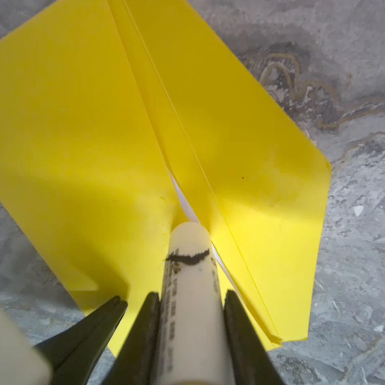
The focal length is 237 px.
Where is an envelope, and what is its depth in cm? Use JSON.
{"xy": [68, 126], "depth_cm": 12.0}
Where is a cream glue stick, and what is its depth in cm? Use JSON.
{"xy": [192, 273], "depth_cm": 9.1}
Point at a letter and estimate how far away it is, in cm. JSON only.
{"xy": [181, 197], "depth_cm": 12.9}
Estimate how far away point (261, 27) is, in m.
0.107
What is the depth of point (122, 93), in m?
0.115
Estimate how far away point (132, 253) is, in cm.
14.1
